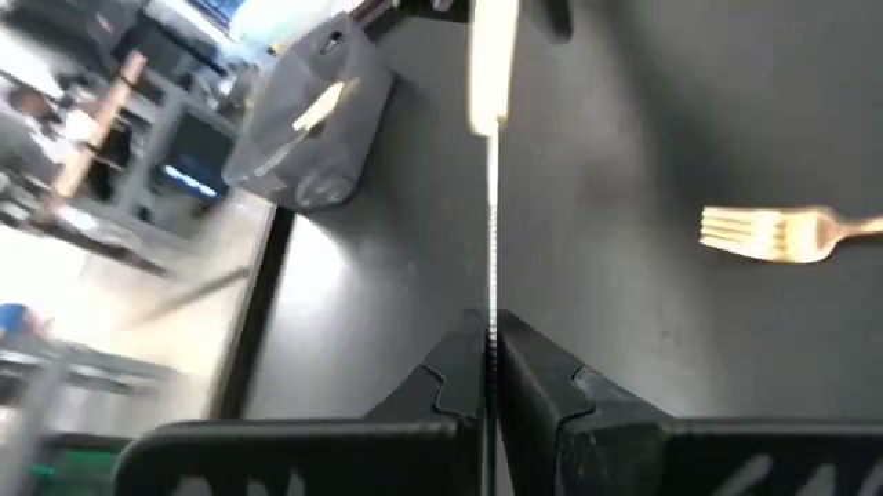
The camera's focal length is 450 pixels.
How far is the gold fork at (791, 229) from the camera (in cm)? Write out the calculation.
True span ≈ 2.3 cm
Endpoints: (791, 210), (791, 262)
Apparent span = 262 - 210 = 52 px
Depth = focal length · true span / apparent span = 450 · 2.3 / 52 = 19.9 cm
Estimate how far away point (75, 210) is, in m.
2.749
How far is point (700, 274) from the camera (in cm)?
21.1
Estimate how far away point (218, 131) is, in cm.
319.9
